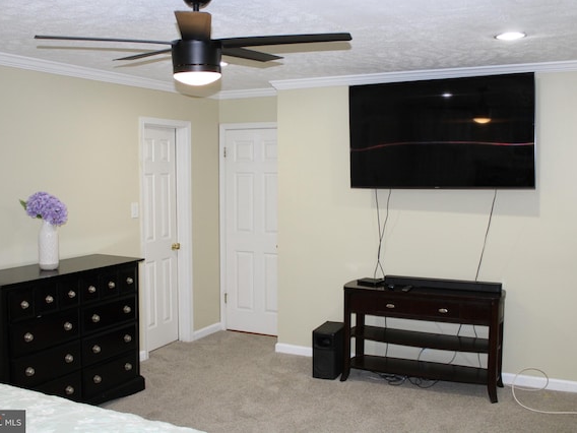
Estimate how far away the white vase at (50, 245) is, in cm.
397.3
